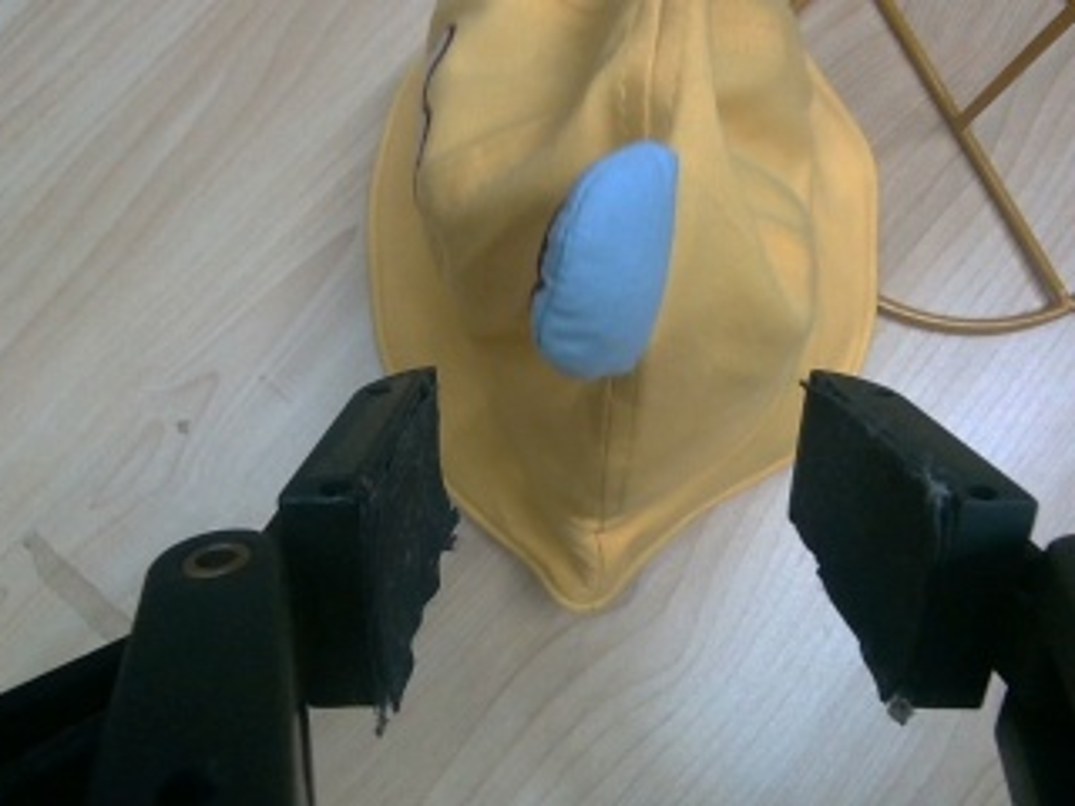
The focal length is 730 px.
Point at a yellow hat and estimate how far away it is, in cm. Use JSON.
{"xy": [592, 461], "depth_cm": 17.9}
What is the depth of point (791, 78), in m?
0.19
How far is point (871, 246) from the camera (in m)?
0.26
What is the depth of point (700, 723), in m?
0.24
